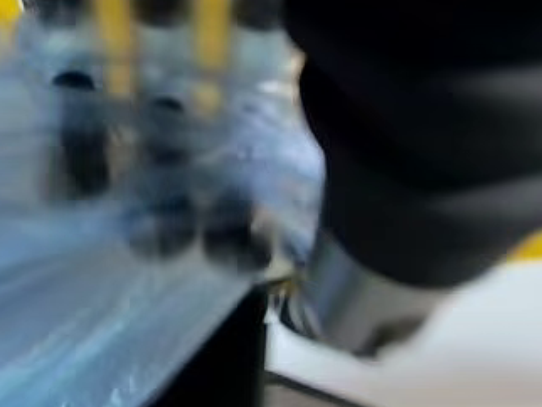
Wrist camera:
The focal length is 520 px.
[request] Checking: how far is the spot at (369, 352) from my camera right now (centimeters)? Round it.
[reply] 11
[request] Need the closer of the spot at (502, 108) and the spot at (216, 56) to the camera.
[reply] spot at (502, 108)
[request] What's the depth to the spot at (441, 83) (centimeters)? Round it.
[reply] 5
